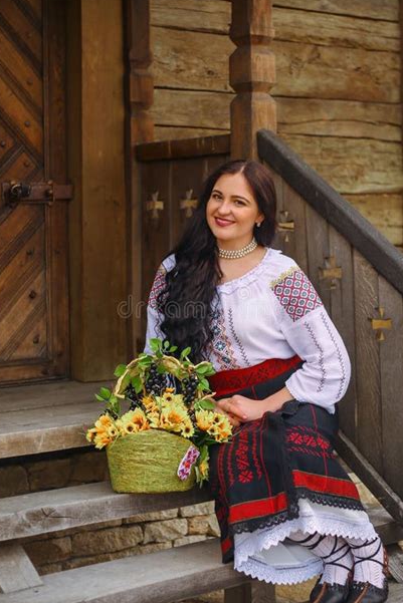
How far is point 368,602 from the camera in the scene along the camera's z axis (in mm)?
3249

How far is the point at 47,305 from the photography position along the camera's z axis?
4.67 m

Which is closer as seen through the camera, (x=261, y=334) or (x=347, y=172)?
(x=261, y=334)

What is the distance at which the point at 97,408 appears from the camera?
12.9 feet

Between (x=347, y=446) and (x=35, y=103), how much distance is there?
2.07 metres

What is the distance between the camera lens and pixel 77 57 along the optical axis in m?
4.55

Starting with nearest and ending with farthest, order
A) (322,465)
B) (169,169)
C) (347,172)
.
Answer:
1. (322,465)
2. (169,169)
3. (347,172)

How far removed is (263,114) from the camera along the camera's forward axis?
3983mm

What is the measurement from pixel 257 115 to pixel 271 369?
1.03m

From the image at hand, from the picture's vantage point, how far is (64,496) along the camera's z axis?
3.38 metres

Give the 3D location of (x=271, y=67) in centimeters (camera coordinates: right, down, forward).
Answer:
(27, -89, 399)

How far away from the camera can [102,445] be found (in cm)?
332

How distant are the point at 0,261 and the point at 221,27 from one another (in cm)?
161

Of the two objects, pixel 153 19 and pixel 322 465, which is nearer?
pixel 322 465

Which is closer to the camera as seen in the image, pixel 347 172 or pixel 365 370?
pixel 365 370

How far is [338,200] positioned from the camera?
3.66 meters

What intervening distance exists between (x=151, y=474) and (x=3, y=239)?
167 centimetres

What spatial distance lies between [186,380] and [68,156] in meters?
1.67

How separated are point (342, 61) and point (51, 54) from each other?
1708mm

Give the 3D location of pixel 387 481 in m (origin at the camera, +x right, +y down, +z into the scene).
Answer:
(0.64, 0.62, 3.58)

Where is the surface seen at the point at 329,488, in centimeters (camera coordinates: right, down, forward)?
(40, 58, 324)

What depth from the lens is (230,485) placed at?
3228 millimetres

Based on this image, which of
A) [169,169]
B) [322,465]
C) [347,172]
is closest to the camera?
[322,465]
